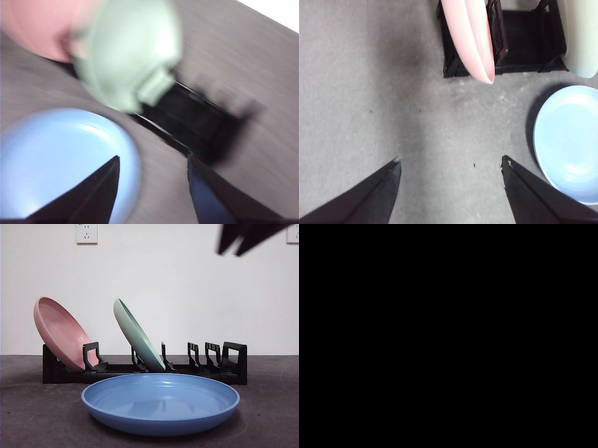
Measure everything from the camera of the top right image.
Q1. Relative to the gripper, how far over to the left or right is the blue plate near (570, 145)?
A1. 21.2cm to the right

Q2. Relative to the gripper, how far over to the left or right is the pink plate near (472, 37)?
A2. 1.9cm to the right

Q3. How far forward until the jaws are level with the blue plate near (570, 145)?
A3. 23.3cm

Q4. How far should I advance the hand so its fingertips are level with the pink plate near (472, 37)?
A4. 11.9cm

